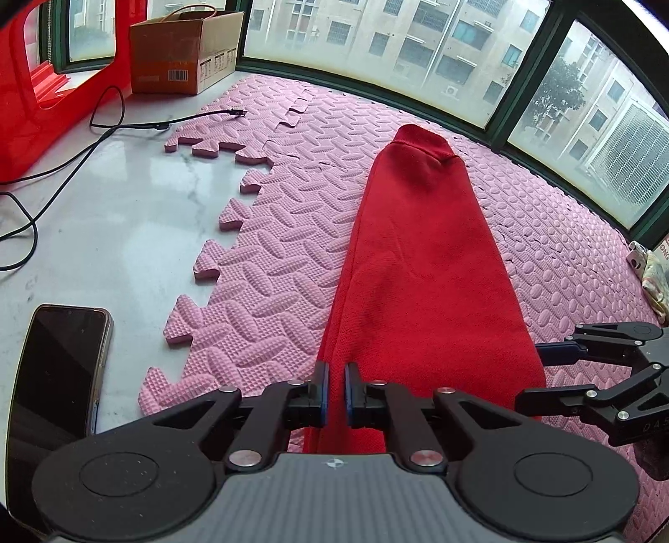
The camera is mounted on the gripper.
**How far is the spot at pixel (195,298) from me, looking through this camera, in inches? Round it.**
It's 8 inches away.

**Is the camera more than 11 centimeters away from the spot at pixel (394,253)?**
Yep

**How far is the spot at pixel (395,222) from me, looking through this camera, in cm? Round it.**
It's roughly 27 centimeters from the lens.

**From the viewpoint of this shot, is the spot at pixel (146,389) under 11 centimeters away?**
Nope

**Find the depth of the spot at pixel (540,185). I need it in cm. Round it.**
I'd estimate 53 centimeters.

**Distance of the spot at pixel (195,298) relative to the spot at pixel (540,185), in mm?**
Straight line: 662 millimeters.

